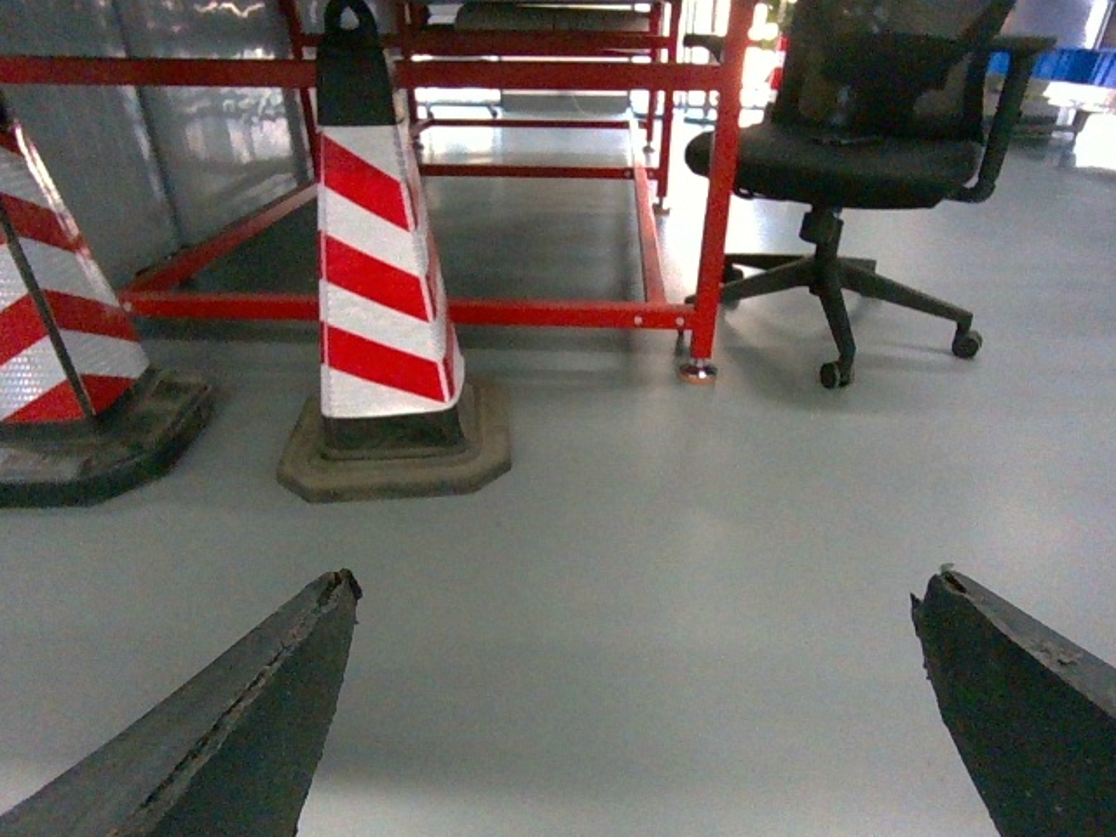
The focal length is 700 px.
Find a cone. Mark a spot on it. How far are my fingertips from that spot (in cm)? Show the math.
Where the fingertips would meet: at (632, 593), depth ≈ 10.1 cm
Cone: at (396, 426), depth ≈ 110.4 cm
Ahead = object depth - fingertip depth = 110.4 - 10.1 = 100.3 cm
Right of the fingertips ≈ -28.2 cm
Down from the fingertips ≈ -3.6 cm
Straight-line distance = √(ahead² + right² + down²) = √(100.3² + (-28.2)² + (-3.6)²) = 104.3 cm
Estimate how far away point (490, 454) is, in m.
1.138
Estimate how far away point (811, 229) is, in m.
1.455
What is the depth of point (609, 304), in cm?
137.4
